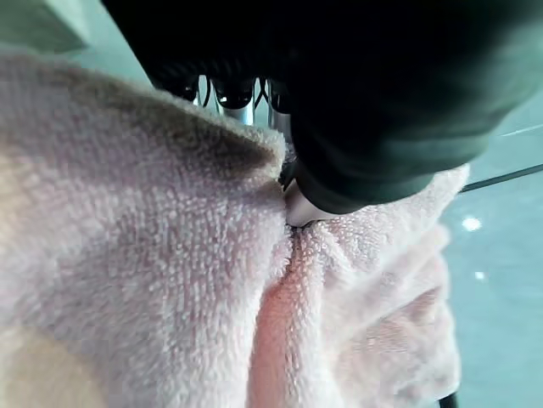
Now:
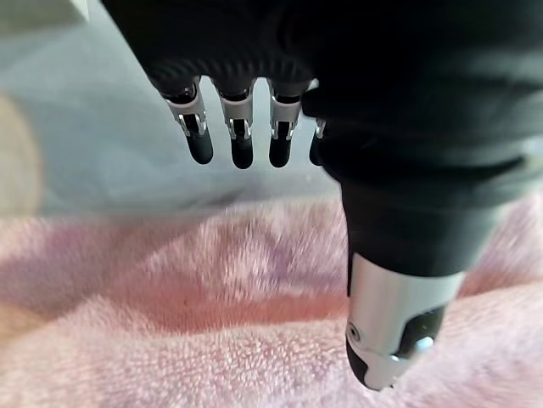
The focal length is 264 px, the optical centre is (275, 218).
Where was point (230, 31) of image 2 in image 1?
on the gripper
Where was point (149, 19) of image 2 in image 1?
on the gripper
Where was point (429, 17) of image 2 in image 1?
on the gripper
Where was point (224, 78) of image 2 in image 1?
on the gripper
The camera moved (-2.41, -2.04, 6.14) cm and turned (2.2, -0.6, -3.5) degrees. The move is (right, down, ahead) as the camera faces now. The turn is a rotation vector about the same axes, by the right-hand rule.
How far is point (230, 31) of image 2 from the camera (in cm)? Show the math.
Same point in image 1: it moves with the camera, so can't triangulate
Estimated depth ≈ 6.4 cm
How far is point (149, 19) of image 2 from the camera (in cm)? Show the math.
Same point in image 1: it moves with the camera, so can't triangulate
Estimated depth ≈ 6.6 cm
